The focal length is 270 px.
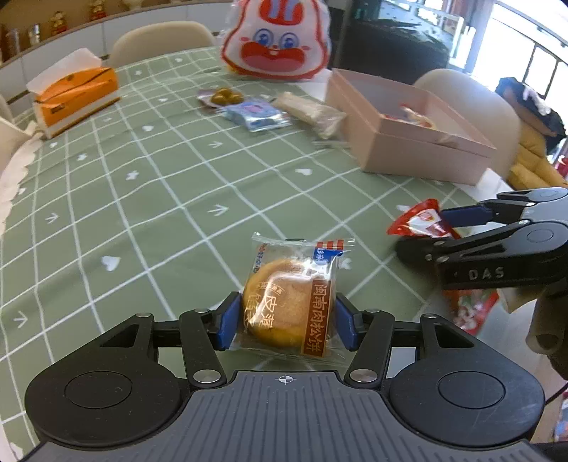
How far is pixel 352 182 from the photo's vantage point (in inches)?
10.35

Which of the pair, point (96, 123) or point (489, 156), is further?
point (96, 123)

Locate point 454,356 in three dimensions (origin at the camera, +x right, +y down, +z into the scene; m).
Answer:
(0.050, 0.036, 0.061)

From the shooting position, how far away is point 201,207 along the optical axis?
0.710 ft

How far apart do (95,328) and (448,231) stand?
273 mm

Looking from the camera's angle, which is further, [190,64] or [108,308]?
[190,64]

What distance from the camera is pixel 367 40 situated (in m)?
1.72

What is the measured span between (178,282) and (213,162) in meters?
0.14

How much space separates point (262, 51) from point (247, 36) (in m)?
0.04

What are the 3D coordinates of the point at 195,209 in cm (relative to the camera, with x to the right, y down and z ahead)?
(-7.5, -2.1, 21.4)

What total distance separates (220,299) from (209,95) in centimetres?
33.5

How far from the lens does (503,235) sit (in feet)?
0.39

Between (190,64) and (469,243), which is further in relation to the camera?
(190,64)

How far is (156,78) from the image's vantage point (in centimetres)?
44.4

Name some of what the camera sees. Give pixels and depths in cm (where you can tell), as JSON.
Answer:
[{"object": "red pouch", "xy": [418, 220], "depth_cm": 19.1}, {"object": "clear-wrapped round pastry", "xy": [289, 302]}, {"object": "green checked tablecloth", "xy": [160, 198], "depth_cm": 21.8}]

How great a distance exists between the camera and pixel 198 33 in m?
0.68

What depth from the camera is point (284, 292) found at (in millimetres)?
135

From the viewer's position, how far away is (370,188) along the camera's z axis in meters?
0.26
